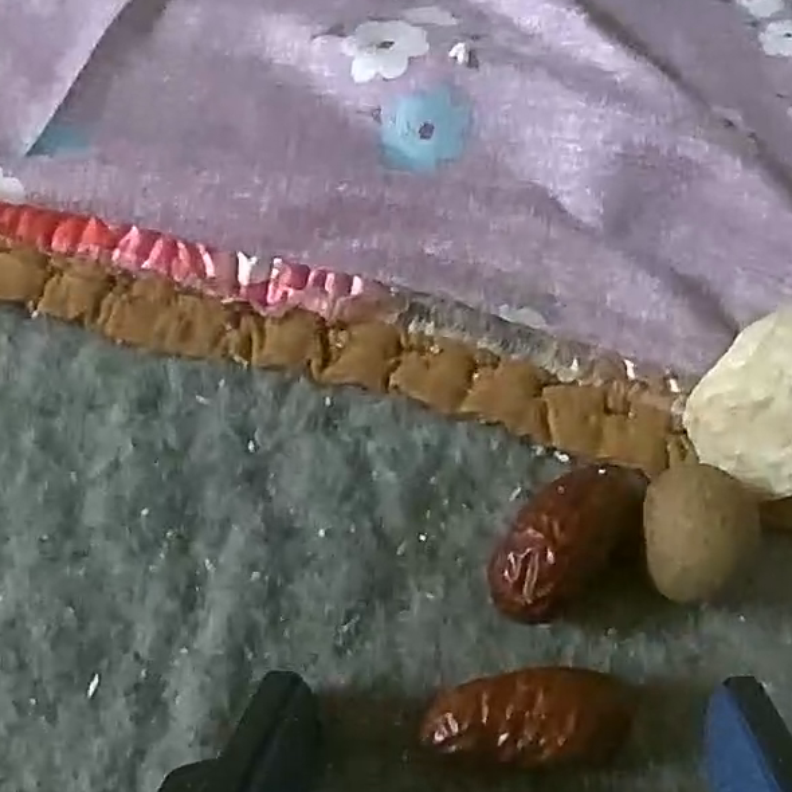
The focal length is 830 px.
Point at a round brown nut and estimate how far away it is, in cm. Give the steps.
Location: (701, 513)
Endpoints: (701, 463), (701, 600)
Span in the image = 600 - 463 = 137 px
Real span ≈ 2.2 cm
Depth = focal length * real span / span in the image = 830 * 2.2 / 137 = 13.3 cm
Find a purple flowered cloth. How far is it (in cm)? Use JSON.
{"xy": [581, 95], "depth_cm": 17.8}
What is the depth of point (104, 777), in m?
0.11
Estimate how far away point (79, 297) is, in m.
0.14
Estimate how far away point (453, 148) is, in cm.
18.1
